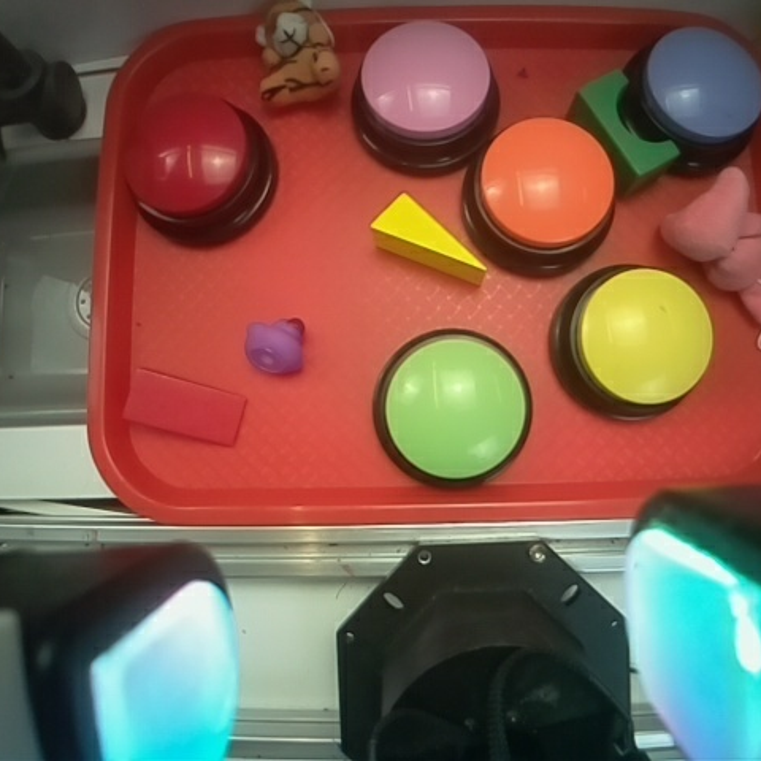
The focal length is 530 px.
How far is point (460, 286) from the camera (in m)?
0.298
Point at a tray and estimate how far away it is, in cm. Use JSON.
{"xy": [114, 460], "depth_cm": 27.8}
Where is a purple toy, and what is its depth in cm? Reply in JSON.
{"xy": [275, 347], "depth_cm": 27.0}
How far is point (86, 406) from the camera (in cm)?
27.9
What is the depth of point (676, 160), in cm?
28.8
